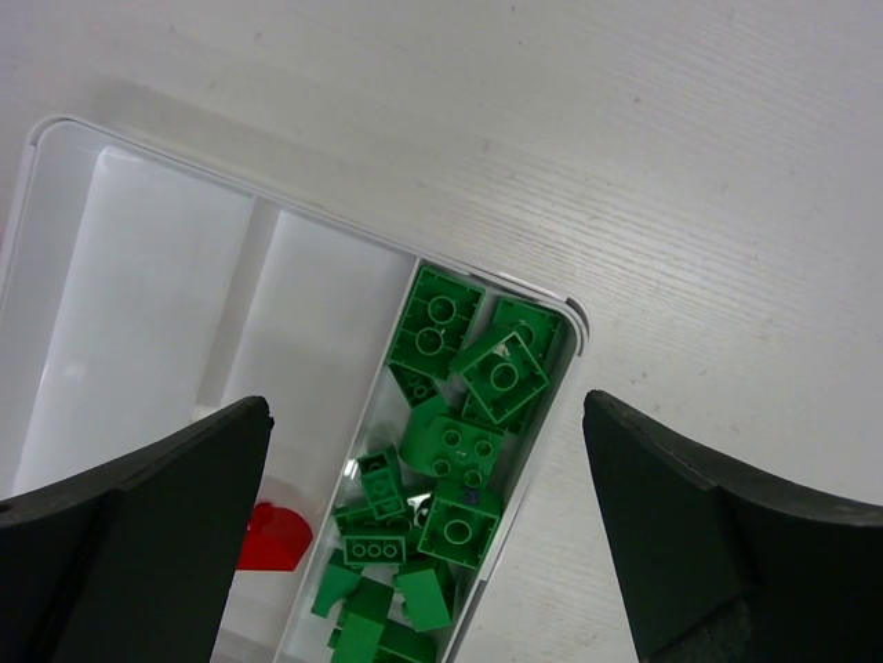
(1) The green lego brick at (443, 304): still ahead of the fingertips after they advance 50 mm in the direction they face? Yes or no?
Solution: yes
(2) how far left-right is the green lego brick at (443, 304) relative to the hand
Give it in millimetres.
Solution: right 5 mm
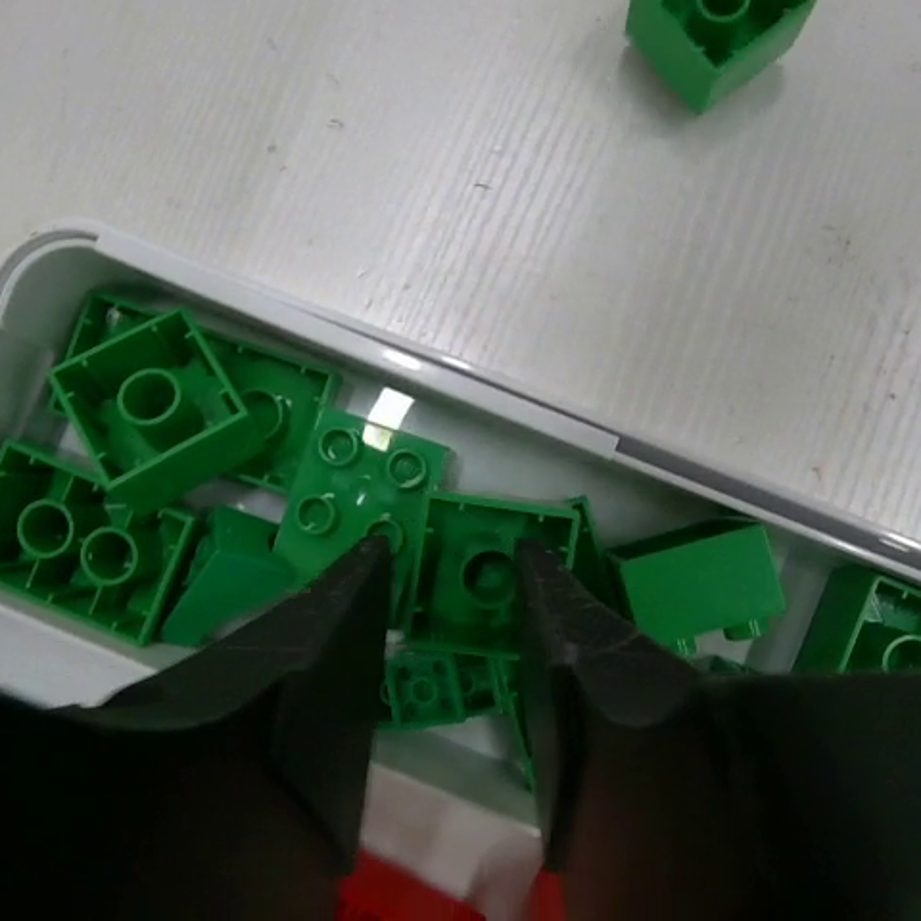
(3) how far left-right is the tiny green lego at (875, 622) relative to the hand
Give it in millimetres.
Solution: right 96 mm
